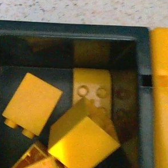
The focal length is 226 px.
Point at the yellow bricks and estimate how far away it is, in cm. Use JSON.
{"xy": [82, 139], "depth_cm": 14.8}
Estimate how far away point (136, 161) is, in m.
0.128
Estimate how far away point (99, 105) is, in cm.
18.4
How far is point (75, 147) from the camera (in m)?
0.150
